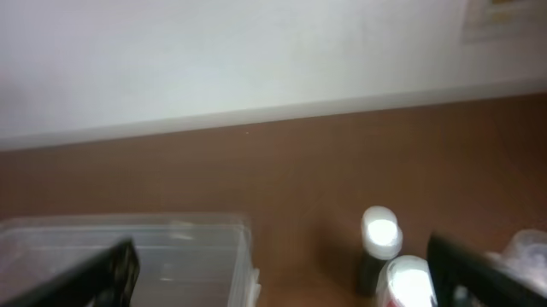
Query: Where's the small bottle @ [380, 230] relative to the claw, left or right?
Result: right
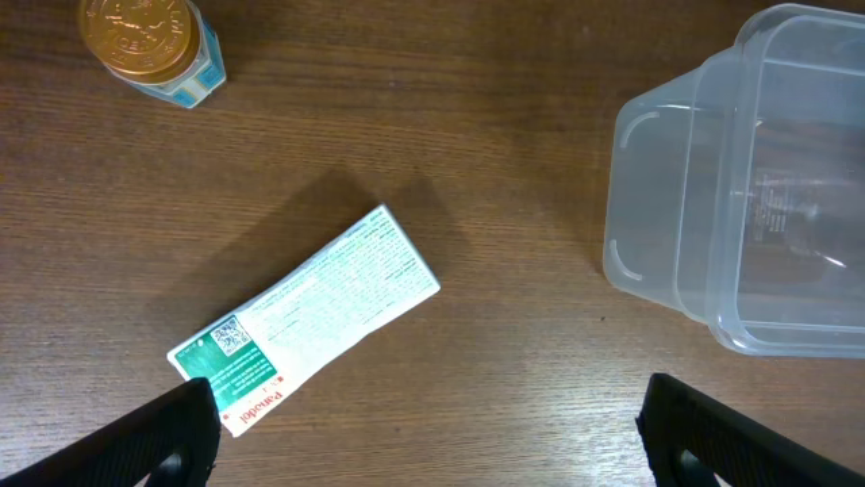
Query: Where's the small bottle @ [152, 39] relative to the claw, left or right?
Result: left
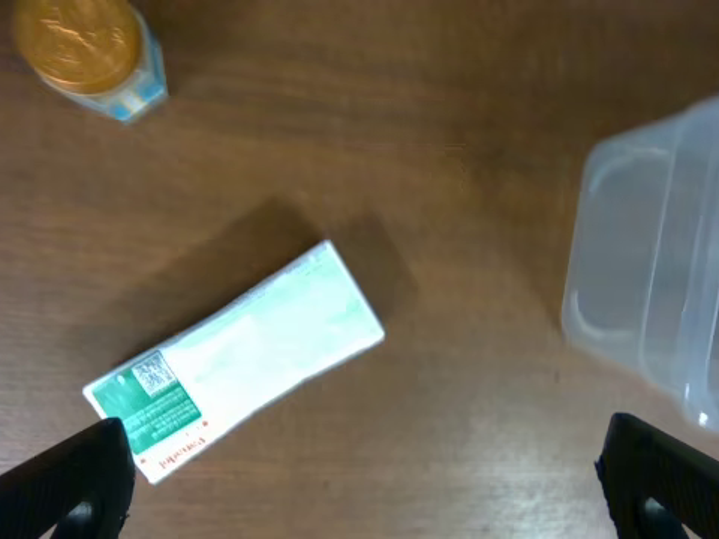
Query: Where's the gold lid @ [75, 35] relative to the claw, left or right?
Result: left
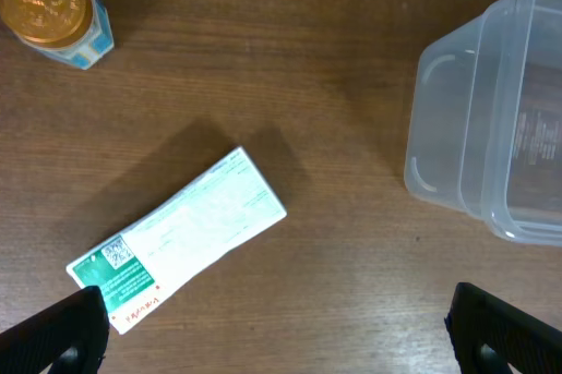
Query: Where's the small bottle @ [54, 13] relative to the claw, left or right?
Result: left
